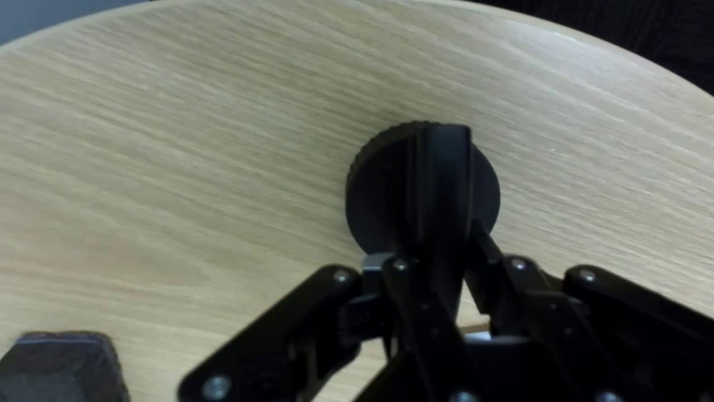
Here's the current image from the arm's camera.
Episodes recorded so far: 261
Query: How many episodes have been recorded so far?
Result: 261 episodes
Query: which of the point @ (x=443, y=178) and the spot at (x=77, y=377) does the camera see from farther away
Result: The spot at (x=77, y=377) is more distant.
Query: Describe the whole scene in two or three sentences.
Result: A black robot gripper reaches in from the bottom of the view over a light wood-grain tabletop with a curved edge. A round black object with a ridged rim is on the table under the gripper's tip. Part of another dark object shows in the lower left corner.
Query: What is the Euclidean distance between the spot at (x=140, y=265) and the point @ (x=443, y=178)?
Result: Approximately 165 mm.
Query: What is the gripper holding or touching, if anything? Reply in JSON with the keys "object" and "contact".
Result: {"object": "round black object with a ridged rim", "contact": "unclear; the gripper tip is over it and may be touching or holding it"}
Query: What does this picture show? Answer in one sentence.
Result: It shows a black gripper positioned over a round, dark object on a pale wooden table, seen from above.
